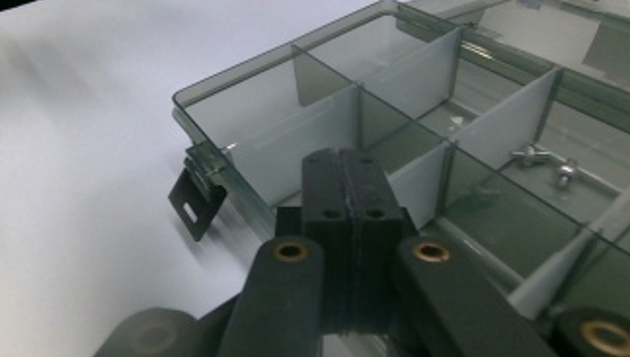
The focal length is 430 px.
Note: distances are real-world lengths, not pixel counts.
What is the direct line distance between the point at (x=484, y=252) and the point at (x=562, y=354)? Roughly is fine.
11 centimeters
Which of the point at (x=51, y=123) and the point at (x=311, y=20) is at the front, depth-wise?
the point at (x=51, y=123)
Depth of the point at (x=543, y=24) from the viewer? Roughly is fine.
26 centimeters
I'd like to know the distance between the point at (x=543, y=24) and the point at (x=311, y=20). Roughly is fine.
15 centimeters
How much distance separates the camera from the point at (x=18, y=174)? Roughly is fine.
22 centimeters
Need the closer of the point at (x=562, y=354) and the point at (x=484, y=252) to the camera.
the point at (x=562, y=354)
